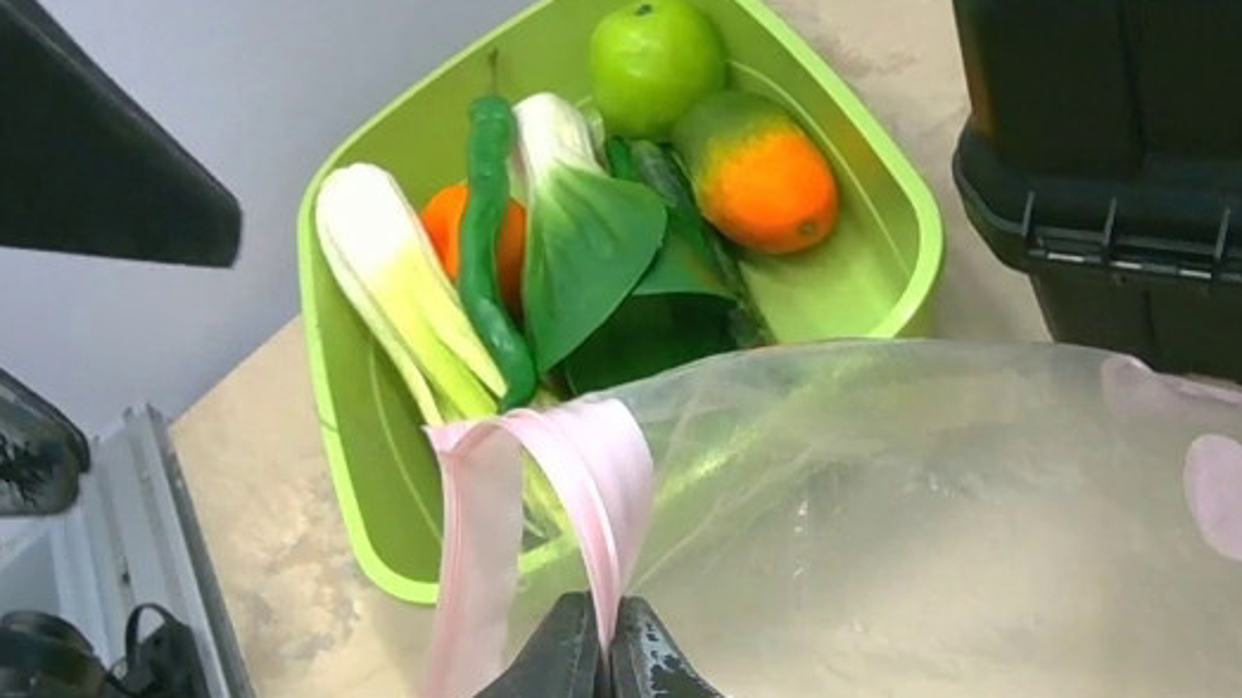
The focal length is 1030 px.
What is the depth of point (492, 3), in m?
0.673
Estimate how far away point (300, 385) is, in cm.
64.8
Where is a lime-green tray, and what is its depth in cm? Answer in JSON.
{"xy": [851, 288], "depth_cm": 48.8}
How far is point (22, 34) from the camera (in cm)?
18.5
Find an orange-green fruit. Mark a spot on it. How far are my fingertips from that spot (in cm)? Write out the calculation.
Where the fingertips would meet: pixel (605, 613), depth ≈ 14.6 cm
Orange-green fruit: pixel (761, 174), depth ≈ 48.5 cm
Ahead = object depth − fingertip depth = 48.5 − 14.6 = 33.9 cm
Right of the fingertips ≈ 6.8 cm
Down from the fingertips ≈ -12.3 cm
Total distance = √(ahead² + right² + down²) = √(33.9² + 6.8² + (-12.3)²) = 36.7 cm
